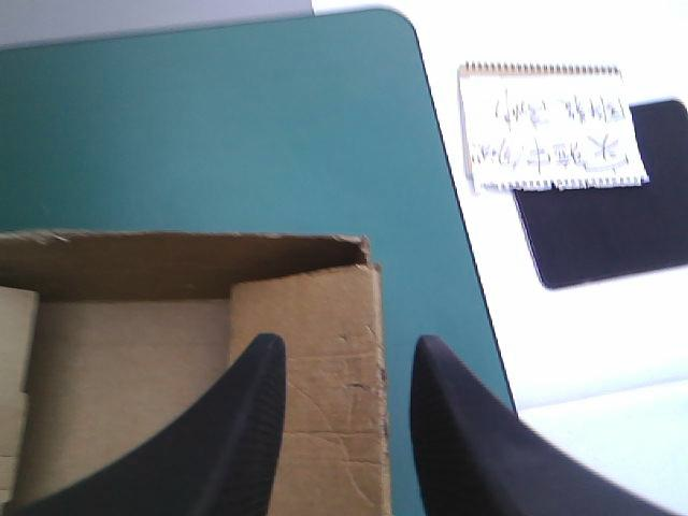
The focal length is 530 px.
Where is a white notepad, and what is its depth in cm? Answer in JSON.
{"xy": [548, 129], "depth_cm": 46.7}
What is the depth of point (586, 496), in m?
0.06
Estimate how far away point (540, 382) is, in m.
0.40
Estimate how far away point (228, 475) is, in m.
0.07
